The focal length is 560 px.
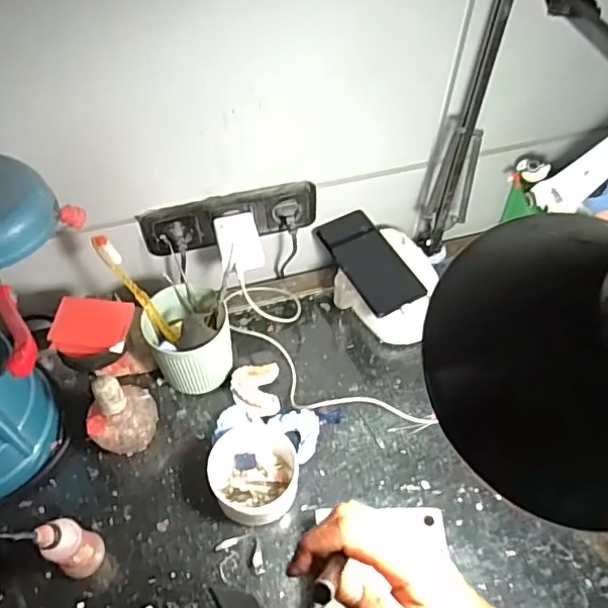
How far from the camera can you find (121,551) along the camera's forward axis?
591mm

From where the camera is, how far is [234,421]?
0.655 meters

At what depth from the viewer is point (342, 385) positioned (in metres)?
0.707

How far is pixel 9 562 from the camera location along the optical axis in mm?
609

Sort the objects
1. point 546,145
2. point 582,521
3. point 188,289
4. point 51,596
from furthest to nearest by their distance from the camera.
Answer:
point 546,145 → point 188,289 → point 51,596 → point 582,521

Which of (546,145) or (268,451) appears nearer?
(268,451)

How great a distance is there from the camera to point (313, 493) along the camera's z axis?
2.052ft

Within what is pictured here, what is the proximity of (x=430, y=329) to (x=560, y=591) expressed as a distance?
1.437 feet

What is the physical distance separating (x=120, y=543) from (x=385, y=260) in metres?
0.449

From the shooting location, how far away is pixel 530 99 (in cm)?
71.0

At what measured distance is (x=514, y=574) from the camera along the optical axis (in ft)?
1.887

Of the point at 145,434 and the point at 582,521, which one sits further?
the point at 145,434

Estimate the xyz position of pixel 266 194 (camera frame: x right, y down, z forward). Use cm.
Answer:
(-4.7, -13.6, 69.9)

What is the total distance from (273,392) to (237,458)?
10.0 centimetres

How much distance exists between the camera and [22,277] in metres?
0.672

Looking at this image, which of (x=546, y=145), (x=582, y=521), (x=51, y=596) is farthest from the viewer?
(x=546, y=145)

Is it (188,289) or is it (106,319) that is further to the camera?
(188,289)

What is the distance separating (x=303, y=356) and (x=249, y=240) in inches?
6.71

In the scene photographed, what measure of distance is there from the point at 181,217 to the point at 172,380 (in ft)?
0.657

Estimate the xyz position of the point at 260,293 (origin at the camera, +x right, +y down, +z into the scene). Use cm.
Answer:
(-6.2, -1.5, 79.6)

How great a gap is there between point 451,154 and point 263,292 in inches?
12.23

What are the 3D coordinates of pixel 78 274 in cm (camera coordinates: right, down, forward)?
(-28.7, -3.8, 71.7)

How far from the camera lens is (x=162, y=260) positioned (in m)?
0.752
